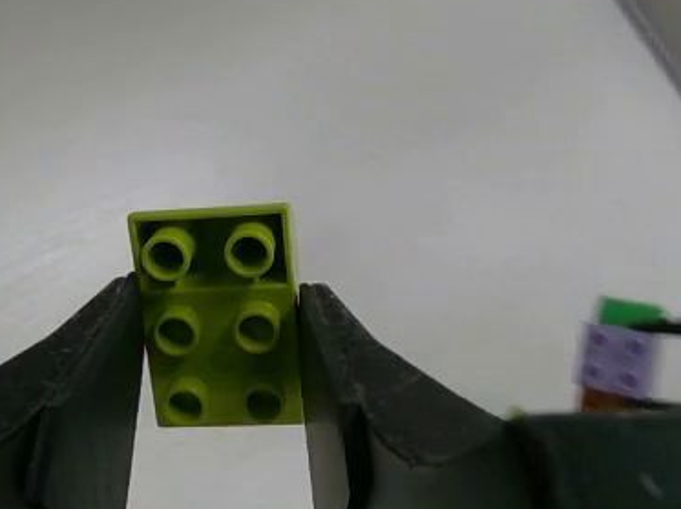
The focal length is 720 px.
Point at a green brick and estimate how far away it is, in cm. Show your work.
Position in the image: (216, 267)
Edge pixels: (209, 208), (222, 424)
Span in the image = sqrt((222 - 209)^2 + (424 - 208)^2) = 216 px
Real span ≈ 4.4 cm
Distance from the camera = focal length * real span / span in the image = 720 * 4.4 / 216 = 14.7 cm
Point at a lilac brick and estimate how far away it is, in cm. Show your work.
Position in the image: (618, 362)
Edge pixels: (613, 391), (621, 329)
Span in the image = sqrt((621 - 613)^2 + (391 - 329)^2) = 63 px
Real span ≈ 3.0 cm
Distance from the camera = focal length * real span / span in the image = 720 * 3.0 / 63 = 34.3 cm
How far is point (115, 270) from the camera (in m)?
0.435
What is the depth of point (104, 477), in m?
0.106
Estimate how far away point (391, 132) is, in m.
0.563
